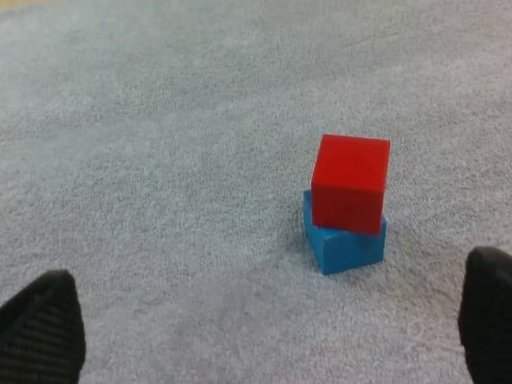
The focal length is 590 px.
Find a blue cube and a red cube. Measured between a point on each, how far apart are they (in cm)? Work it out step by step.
Blue cube: at (341, 251), depth ≈ 30.9 cm
Red cube: at (350, 176), depth ≈ 28.5 cm
Gap across the image ≈ 4.0 cm
Depth gap = 30.9 − 28.5 = 2.4 cm
Distance = √(gap across the image² + depth gap²) = √(4.0² + 2.4²) = 4.7 cm
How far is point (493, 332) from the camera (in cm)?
8.7
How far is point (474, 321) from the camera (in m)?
0.093
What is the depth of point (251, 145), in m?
0.395
